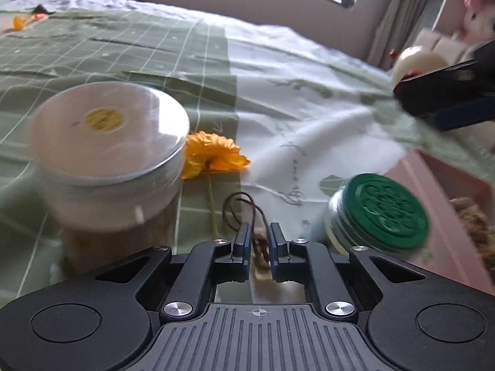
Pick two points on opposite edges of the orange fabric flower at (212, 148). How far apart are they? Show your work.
Actual size ≈ 3.5 cm
Opposite edges: (210, 133), (216, 171)
Apparent size = √((216 − 210)² + (171 − 133)²) = 38 px
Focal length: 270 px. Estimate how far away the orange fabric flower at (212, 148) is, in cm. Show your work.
Distance from the camera = focal length × actual size / apparent size = 270 × 3.5 / 38 = 24.9 cm
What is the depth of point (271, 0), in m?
1.747
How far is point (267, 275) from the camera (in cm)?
17.4
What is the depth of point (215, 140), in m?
0.240
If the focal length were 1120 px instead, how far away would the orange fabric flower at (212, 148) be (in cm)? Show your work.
Distance from the camera = focal length × actual size / apparent size = 1120 × 3.5 / 38 = 103.2 cm
